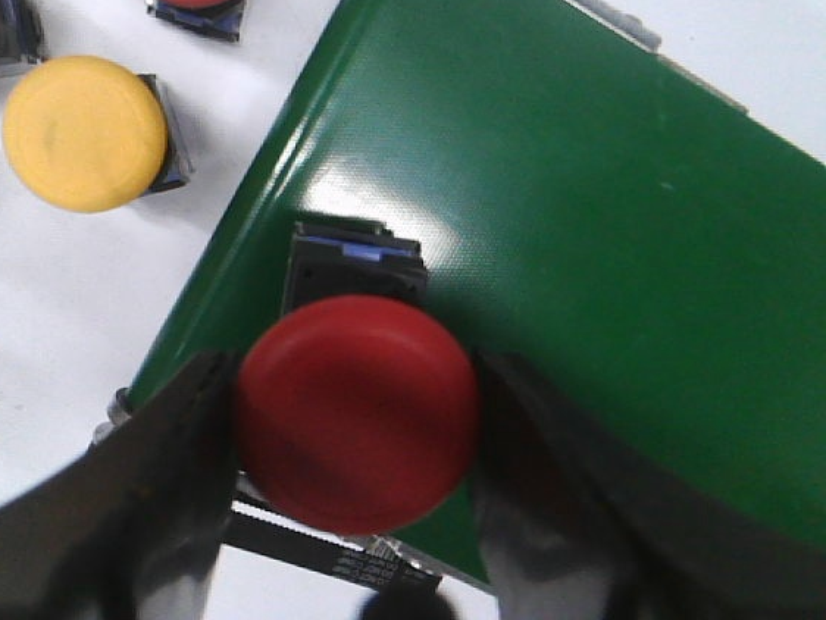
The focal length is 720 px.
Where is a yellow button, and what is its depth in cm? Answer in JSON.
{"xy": [83, 119], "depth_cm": 17.6}
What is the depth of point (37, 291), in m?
0.251
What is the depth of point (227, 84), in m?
0.251
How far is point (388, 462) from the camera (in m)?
0.114
